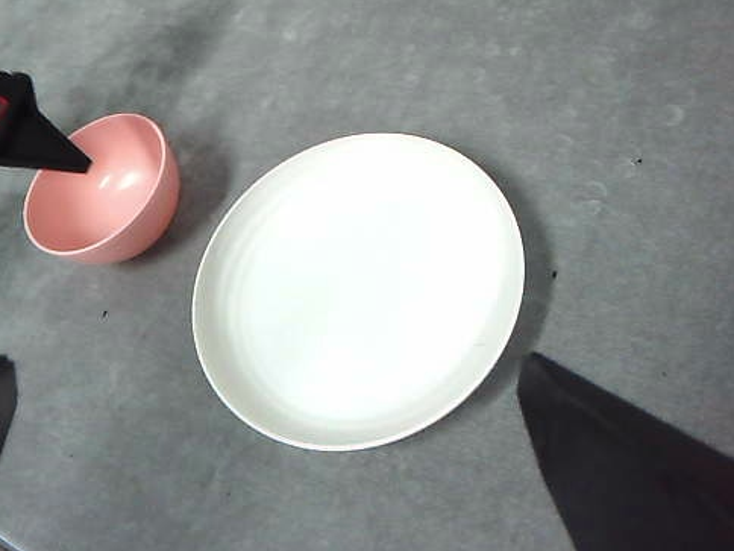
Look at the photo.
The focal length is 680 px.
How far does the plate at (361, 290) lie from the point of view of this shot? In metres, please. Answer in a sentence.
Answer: The plate at (361, 290) is at a depth of 0.412 m.
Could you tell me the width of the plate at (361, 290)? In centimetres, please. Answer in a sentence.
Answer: The true width of the plate at (361, 290) is 19.8 cm.
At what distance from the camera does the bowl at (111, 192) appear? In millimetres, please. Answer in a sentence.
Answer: The bowl at (111, 192) sits 543 mm from the camera.
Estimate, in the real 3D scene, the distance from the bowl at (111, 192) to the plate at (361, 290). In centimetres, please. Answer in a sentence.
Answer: The real-world distance between the bowl at (111, 192) and the plate at (361, 290) is approximately 23.2 cm.
